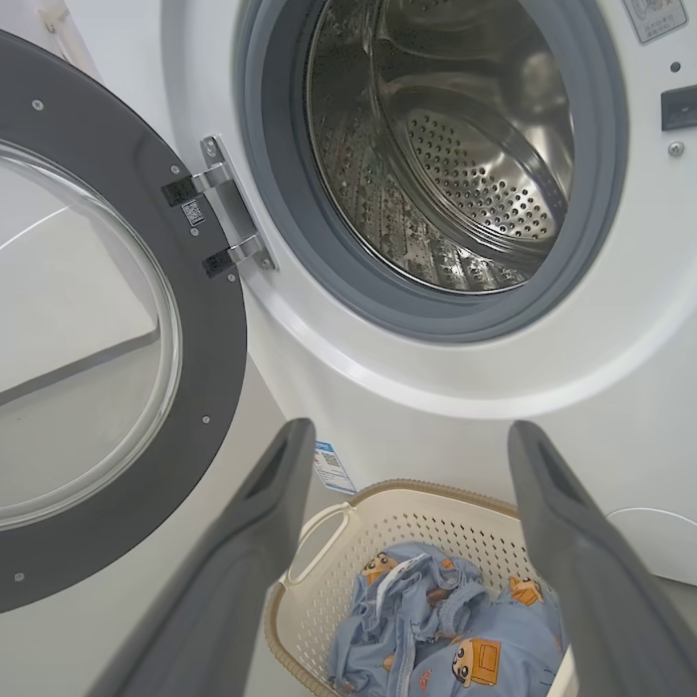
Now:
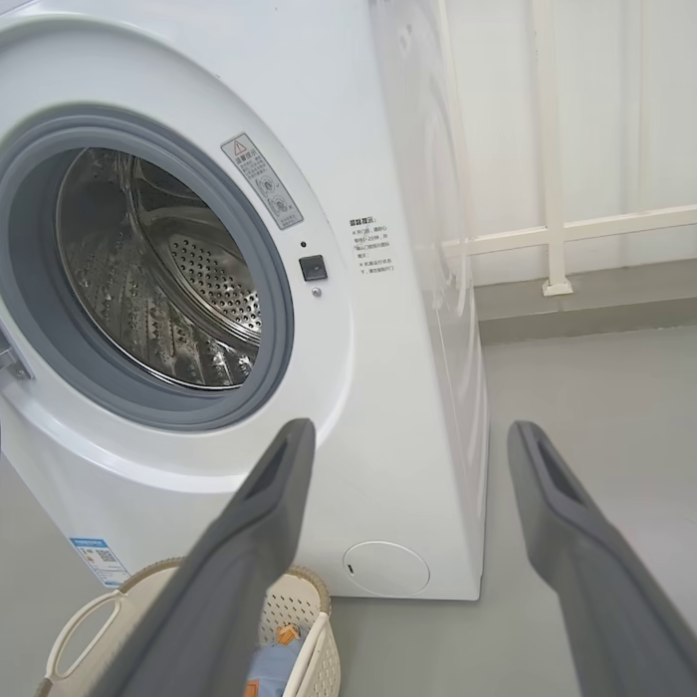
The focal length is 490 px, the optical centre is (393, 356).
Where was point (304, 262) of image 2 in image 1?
[668, 98]
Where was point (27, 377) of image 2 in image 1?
[272, 268]
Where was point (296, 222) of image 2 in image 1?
[672, 28]
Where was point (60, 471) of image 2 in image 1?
[299, 369]
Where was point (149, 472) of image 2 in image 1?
[391, 381]
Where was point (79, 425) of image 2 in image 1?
[321, 323]
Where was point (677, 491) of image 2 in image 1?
out of view
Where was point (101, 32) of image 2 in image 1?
out of view
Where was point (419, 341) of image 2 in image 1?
out of view
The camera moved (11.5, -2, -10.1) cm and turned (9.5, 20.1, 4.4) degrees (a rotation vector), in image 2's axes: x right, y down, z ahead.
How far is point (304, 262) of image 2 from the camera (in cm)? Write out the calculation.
Match in image 1: (668, 98)
Lens distortion: too large to triangulate
Depth ≈ 41.8 cm
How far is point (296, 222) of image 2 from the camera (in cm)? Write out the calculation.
Match in image 1: (672, 28)
Lens distortion: too large to triangulate
Depth ≈ 40.4 cm
